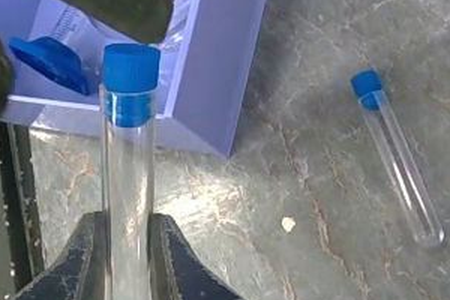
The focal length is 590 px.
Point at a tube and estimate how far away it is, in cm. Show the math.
Location: (426, 227)
Opposite edges: (361, 72), (433, 246)
Apparent size = √((433 - 361)² + (246 - 72)²) = 188 px
Actual size ≈ 8.8 cm
Depth = focal length × actual size / apparent size = 590 × 8.8 / 188 = 27.6 cm
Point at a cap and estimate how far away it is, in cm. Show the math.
Location: (45, 54)
Opposite edges: (17, 37), (88, 80)
Apparent size = √((88 - 17)² + (80 - 37)²) = 83 px
Actual size ≈ 4.8 cm
Depth = focal length × actual size / apparent size = 590 × 4.8 / 83 = 34.1 cm
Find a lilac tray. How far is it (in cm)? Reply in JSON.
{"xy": [198, 107], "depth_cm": 27.7}
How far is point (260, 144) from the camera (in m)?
0.314
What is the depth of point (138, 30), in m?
0.160
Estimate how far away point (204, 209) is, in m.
0.319
